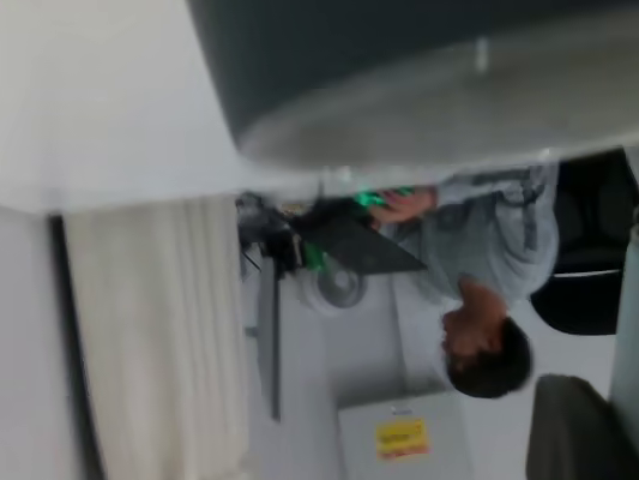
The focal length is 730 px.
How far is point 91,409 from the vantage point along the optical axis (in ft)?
2.608

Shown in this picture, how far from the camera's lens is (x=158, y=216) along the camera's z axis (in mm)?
798

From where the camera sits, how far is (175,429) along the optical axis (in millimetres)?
799

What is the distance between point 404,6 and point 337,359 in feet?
9.940

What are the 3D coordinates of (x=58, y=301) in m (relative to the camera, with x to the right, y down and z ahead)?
(-0.275, 0.065, 0.779)

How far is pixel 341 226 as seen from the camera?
1.775 meters

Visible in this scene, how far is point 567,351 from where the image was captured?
2971 millimetres

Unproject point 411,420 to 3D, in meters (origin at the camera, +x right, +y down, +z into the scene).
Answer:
(0.383, 0.749, 3.037)

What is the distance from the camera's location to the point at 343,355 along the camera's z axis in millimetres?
3056

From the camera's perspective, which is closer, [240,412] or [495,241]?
[240,412]

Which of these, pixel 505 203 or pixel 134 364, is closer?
pixel 134 364

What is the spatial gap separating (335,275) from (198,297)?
7.137 ft

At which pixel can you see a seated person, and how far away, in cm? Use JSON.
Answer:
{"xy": [482, 283], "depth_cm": 191.6}

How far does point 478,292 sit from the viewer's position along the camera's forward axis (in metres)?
1.933

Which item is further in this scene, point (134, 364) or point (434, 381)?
point (434, 381)

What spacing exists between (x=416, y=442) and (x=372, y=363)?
1.213 feet

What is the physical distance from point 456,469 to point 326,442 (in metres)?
0.543

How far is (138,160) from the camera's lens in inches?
20.78
